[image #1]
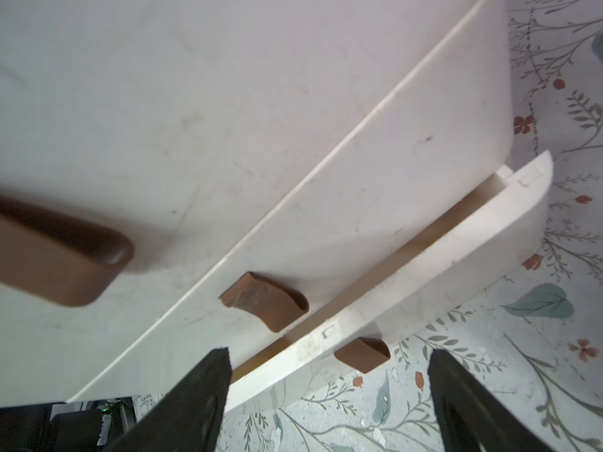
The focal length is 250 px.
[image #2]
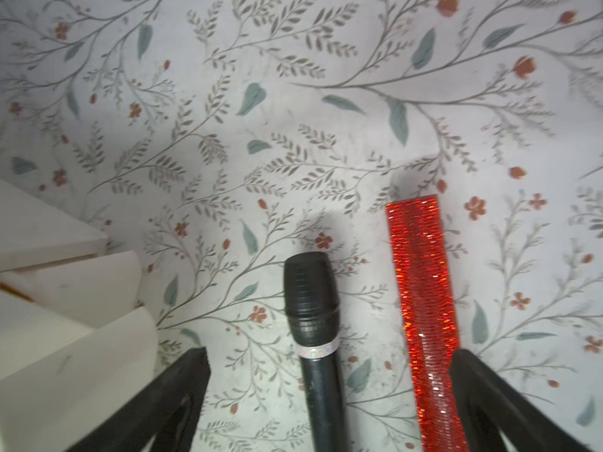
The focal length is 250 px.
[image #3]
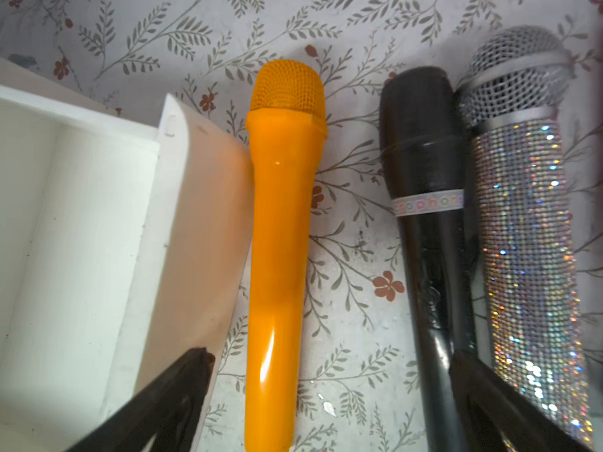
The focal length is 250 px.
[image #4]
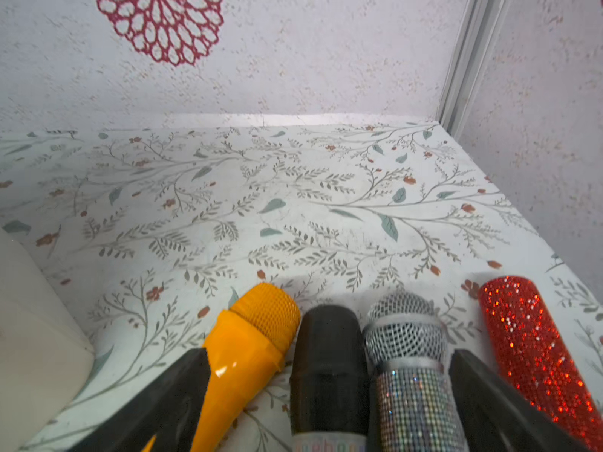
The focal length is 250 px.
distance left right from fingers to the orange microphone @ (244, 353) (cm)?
left by 4.8 centimetres
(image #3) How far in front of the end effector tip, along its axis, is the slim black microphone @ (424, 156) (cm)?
6.8 centimetres
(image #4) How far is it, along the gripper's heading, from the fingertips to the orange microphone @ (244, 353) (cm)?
3.2 centimetres
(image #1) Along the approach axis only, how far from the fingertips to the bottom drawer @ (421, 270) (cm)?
4.0 centimetres
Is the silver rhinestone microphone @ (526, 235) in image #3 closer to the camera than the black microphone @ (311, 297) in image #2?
yes
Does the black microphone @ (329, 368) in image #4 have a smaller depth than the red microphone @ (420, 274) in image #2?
yes
